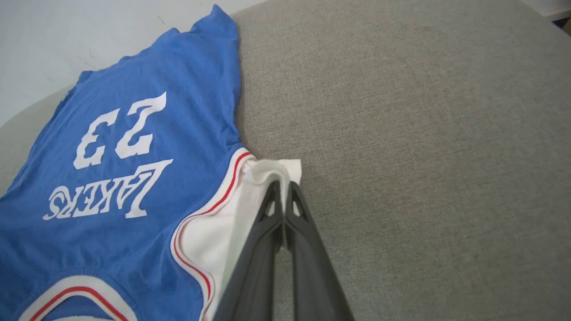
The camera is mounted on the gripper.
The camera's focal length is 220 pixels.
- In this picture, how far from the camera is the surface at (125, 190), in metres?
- ~0.223 m
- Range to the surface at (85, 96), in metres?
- ~0.346 m
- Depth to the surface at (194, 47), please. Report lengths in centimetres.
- ~29.7 cm
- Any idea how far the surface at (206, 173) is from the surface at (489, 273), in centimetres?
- ~22.1 cm
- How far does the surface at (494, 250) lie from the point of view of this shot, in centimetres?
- ~13.7 cm
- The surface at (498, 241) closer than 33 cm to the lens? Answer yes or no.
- yes
